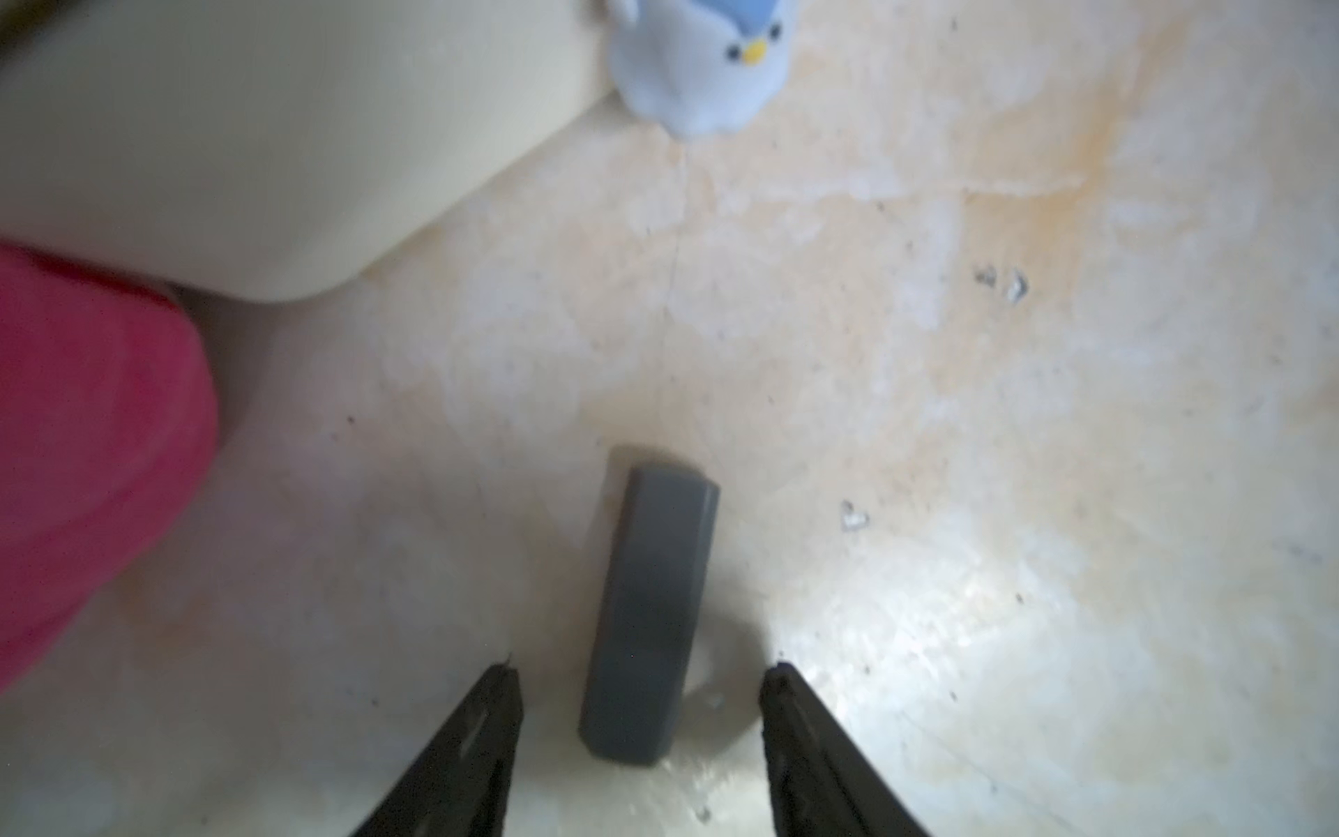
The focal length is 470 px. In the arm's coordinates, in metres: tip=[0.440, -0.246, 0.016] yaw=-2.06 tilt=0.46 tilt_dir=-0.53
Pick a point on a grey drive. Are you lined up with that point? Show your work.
Grey drive: at (651, 616)
Spot straight below the gripper: (651, 684)
Error right in the picture ≈ 0.000 m
Error up in the picture ≈ 0.015 m
Picture right, in the arm's axes = (cos(yaw), sin(yaw)) = (cos(-2.06), sin(-2.06)) = (-0.470, -0.883)
Picture up, in the arm's axes = (-sin(yaw), cos(yaw)) = (0.883, -0.470)
Move = error right × picture right + error up × picture up = 0.000 × (-0.470, -0.883) + 0.015 × (0.883, -0.470) = (0.013, -0.007) m
Goal = tip + move = (0.440, -0.246) + (0.013, -0.007) = (0.453, -0.253) m
Length of the move = √(0.013² + (-0.007)²) = 0.015 m
Lined up (within 0.02 m)? 0.015 < 0.02, so yes
